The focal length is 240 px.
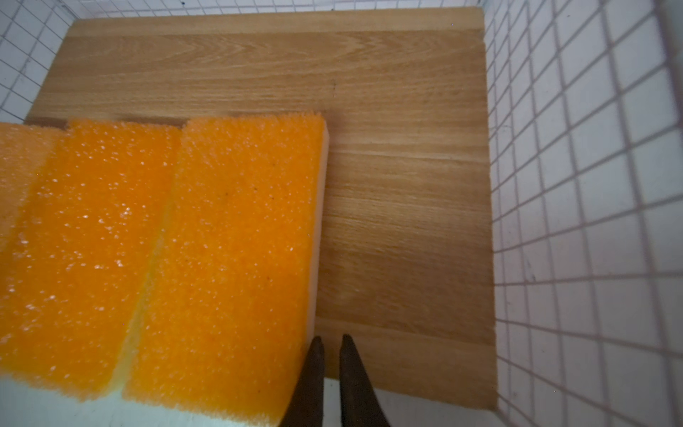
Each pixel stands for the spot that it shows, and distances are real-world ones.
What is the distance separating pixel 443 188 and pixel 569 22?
0.062 meters

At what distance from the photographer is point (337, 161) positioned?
0.124 meters

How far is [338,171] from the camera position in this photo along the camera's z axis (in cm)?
12.3

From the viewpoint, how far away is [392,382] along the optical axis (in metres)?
0.098

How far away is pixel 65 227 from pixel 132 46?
12.8cm

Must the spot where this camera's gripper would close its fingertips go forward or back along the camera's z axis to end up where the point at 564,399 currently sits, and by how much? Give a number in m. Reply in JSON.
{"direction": "back", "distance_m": 0.030}

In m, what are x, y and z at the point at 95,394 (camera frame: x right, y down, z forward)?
(-0.091, 0.067, 0.094)

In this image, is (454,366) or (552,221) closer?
(552,221)

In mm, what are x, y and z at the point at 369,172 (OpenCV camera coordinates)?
(21, -19, 121)

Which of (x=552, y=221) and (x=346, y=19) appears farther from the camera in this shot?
(x=346, y=19)

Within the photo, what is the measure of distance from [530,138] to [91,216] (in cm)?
18.7

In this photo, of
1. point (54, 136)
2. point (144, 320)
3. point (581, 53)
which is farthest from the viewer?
point (54, 136)

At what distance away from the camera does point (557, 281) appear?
70 mm

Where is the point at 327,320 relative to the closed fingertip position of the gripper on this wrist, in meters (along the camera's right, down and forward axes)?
(0.001, -0.005, 0.012)

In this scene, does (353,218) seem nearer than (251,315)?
No

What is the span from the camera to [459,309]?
0.101m

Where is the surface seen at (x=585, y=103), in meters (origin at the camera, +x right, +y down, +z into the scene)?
(0.070, -0.028, 0.065)

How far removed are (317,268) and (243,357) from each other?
0.042 meters

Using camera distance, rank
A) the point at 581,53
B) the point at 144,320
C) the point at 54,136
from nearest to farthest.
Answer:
the point at 581,53 < the point at 144,320 < the point at 54,136

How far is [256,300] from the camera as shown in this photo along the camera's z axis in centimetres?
9.2

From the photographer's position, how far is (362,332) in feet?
0.339

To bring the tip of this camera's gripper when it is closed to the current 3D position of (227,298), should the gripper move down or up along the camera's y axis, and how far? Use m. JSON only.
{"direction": "up", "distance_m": 0.019}

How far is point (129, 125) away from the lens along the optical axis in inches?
4.84

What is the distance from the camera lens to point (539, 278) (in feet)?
0.252

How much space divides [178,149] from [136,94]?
0.259 feet

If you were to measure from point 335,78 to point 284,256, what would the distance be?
0.330 ft

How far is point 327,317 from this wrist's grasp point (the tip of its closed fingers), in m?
0.014
